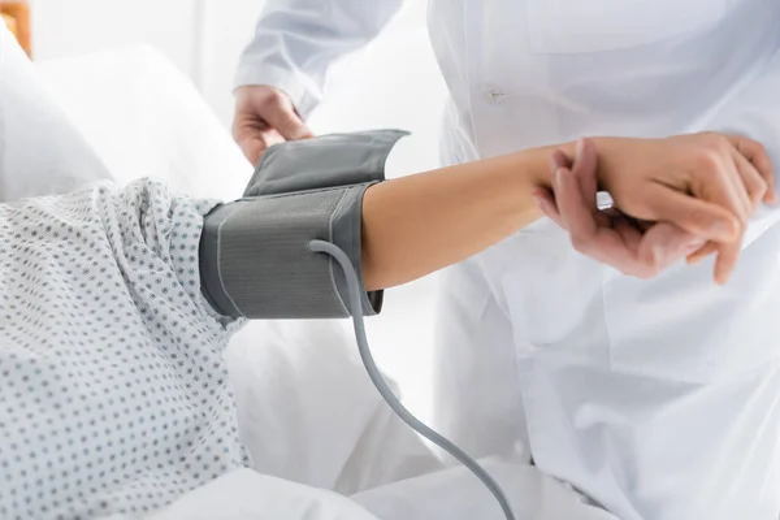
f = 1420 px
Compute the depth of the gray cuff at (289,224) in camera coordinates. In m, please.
1.120 metres
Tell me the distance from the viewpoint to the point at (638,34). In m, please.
1.151 metres
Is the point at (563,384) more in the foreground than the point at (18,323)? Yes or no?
No
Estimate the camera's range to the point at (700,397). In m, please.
1.197 metres
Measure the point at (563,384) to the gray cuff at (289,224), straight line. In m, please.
0.301 metres
